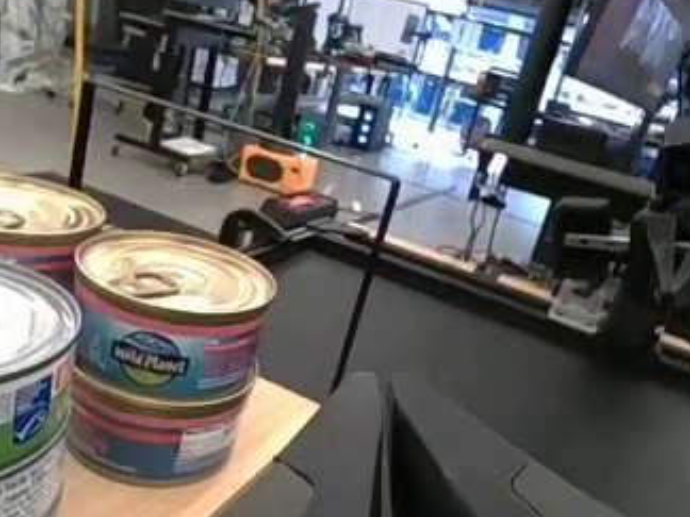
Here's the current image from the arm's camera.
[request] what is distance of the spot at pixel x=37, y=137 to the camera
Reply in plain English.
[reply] Judging by eye, the spot at pixel x=37, y=137 is 422.0 centimeters from the camera.
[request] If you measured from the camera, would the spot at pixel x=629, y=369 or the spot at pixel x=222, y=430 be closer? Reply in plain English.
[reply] Between the spot at pixel x=222, y=430 and the spot at pixel x=629, y=369, the nearer to the camera turns out to be the spot at pixel x=222, y=430.
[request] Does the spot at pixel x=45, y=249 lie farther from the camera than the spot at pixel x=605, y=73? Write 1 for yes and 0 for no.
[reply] 0
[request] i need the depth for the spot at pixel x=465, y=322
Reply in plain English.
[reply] The picture puts the spot at pixel x=465, y=322 at a depth of 70.4 centimeters.
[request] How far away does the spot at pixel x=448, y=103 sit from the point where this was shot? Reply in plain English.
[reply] From the viewpoint of this photo, the spot at pixel x=448, y=103 is 466.8 centimeters away.
